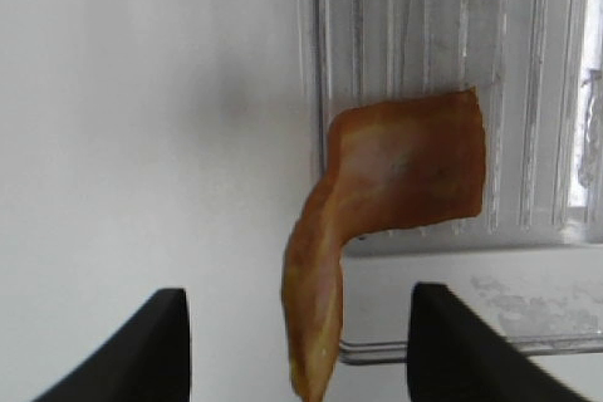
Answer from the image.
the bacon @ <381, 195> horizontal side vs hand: right
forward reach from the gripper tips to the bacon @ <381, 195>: 8.0 cm
